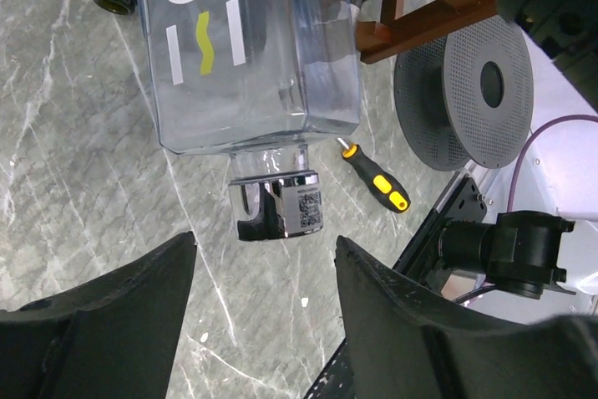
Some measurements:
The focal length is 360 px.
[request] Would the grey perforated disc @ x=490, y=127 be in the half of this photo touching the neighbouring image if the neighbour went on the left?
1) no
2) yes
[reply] 1)
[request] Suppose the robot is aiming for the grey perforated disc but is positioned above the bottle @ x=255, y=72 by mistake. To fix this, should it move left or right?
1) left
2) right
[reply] 2)
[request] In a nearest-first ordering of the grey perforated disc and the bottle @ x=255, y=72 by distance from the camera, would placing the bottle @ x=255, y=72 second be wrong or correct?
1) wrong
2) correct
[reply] 1)
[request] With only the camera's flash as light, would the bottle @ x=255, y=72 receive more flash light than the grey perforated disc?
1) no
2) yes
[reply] 2)
